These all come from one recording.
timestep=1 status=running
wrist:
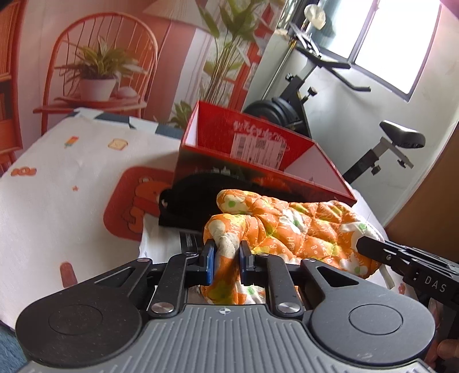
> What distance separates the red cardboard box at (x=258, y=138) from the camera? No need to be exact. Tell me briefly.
Somewhere near 20 inches.
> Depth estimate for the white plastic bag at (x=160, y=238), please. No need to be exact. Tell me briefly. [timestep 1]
About 10 inches from the camera.
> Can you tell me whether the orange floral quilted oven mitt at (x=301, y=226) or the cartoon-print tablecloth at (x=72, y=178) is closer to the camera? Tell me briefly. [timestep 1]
The orange floral quilted oven mitt, by the look of it.
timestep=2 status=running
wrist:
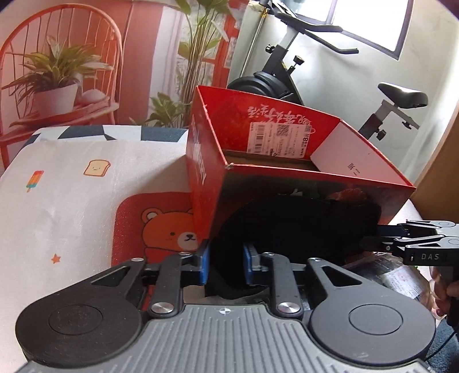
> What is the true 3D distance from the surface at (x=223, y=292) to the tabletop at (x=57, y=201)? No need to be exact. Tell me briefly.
Close to 10 inches.
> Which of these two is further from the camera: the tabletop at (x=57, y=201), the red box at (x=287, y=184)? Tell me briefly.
The tabletop is the farther one.
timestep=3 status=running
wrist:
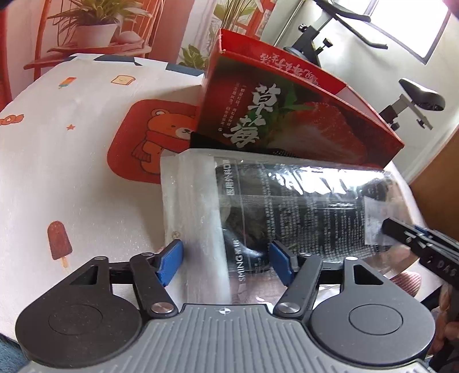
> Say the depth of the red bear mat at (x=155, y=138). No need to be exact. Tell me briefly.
Around 10 inches.
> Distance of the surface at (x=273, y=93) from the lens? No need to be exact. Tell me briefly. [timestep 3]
Roughly 8 inches from the viewpoint.
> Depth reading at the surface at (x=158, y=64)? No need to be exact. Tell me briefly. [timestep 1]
Its depth is about 27 inches.
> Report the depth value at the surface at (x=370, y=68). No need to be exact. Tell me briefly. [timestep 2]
Close to 32 inches.
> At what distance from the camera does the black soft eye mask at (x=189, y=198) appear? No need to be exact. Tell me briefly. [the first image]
Close to 10 inches.
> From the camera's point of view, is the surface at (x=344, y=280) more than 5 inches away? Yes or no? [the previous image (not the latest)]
No.
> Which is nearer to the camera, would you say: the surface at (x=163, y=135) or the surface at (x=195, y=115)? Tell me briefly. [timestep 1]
Going with the surface at (x=195, y=115).
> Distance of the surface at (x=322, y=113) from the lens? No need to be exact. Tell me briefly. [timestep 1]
It's roughly 49 inches from the lens.
